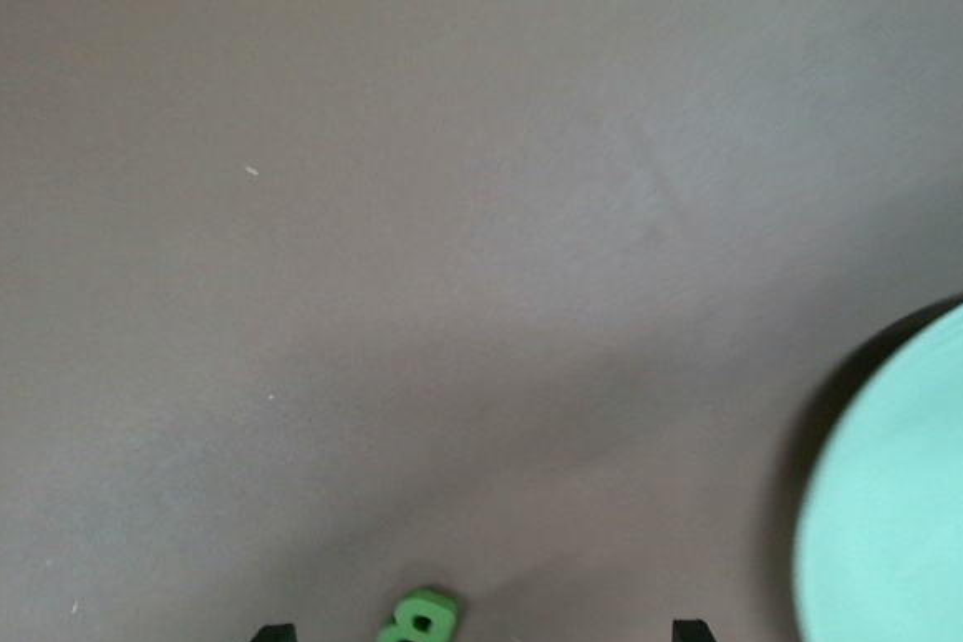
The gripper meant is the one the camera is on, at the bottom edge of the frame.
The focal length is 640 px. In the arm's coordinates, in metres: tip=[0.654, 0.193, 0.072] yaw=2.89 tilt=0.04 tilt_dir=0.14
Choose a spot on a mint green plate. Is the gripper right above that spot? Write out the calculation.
Mint green plate: at (924, 568)
Going straight down, the gripper lands at: (505, 529)
Offset right in the picture ≈ 0.159 m
Offset up in the picture ≈ -0.015 m
Picture right, in the arm's axes = (cos(yaw), sin(yaw)) = (cos(2.89), sin(2.89)) = (-0.969, 0.249)
Picture up, in the arm's axes = (-sin(yaw), cos(yaw)) = (-0.249, -0.969)
Move = offset right · picture right + offset up · picture up = 0.159 · (-0.969, 0.249) + (-0.015) · (-0.249, -0.969) = (-0.150, 0.054) m
Goal = tip + move = (0.654, 0.193) + (-0.150, 0.054) = (0.504, 0.247) m
Distance to move = √((-0.150)² + 0.054²) = 0.159 m
Lined up (within 0.02 m)? 0.159 ≥ 0.02, so no
